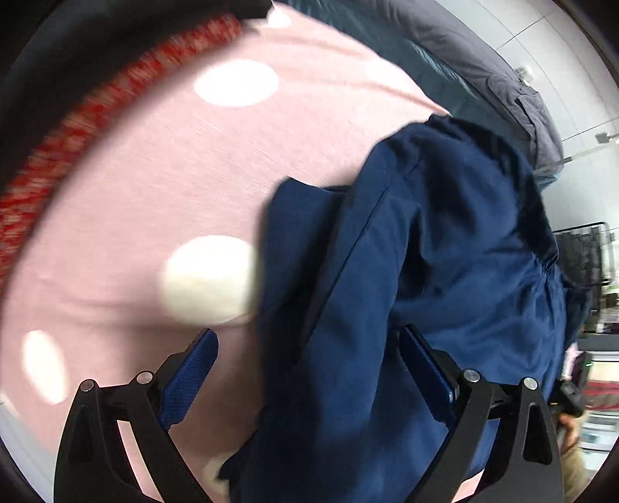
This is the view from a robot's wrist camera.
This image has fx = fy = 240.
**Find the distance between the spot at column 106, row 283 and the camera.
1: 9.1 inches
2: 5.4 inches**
2

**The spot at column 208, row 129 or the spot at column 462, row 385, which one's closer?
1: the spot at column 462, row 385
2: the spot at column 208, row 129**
1

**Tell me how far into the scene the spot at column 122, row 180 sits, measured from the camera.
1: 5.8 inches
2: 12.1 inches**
1

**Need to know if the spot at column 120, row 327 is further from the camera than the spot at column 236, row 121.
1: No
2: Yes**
1

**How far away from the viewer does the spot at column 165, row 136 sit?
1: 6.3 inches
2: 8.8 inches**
1

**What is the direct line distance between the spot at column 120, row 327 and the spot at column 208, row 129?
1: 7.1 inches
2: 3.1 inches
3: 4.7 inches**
1

